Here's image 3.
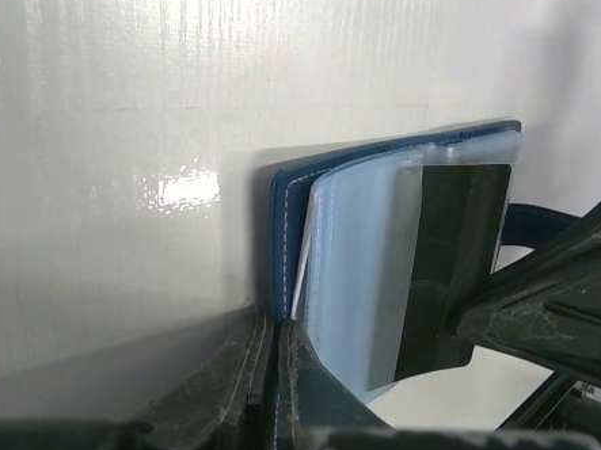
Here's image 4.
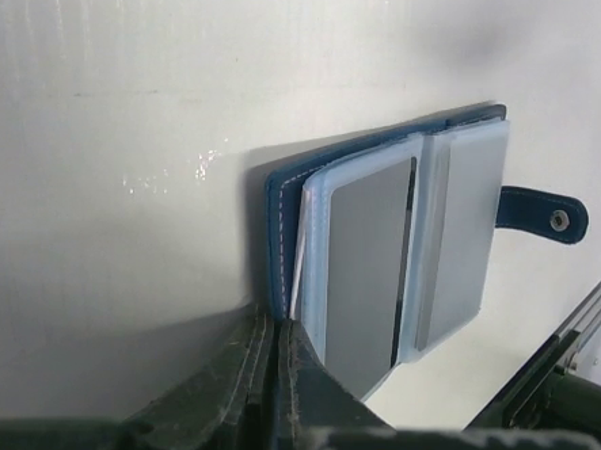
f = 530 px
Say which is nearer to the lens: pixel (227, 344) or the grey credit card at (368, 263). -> Pixel (227, 344).
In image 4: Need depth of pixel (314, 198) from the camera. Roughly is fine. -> 6 in.
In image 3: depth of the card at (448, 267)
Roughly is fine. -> 8 in.
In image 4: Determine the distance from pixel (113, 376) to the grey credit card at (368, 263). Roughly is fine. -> 3 in.
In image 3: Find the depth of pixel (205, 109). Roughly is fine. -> 5 in.
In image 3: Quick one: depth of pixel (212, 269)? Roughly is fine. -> 5 in.
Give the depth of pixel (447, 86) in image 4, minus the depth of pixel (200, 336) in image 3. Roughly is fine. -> 3 in.
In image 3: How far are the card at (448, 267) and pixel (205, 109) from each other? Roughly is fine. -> 5 in.
